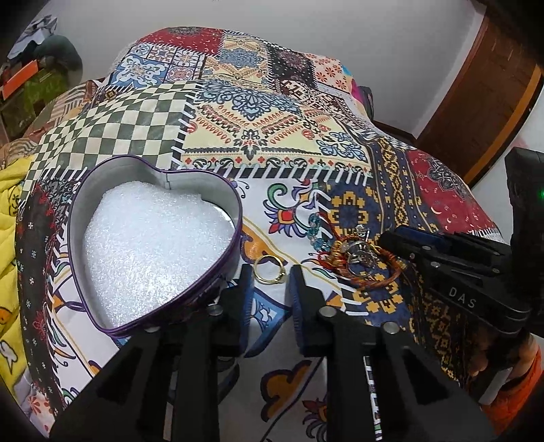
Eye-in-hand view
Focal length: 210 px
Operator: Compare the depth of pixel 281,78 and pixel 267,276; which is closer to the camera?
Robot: Pixel 267,276
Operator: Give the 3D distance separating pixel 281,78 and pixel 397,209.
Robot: 0.44 m
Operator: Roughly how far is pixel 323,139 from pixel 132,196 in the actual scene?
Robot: 0.17 m
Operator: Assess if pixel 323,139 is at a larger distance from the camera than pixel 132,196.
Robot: Yep
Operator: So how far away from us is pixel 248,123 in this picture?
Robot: 0.16 m
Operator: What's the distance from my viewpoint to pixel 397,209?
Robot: 0.19 m
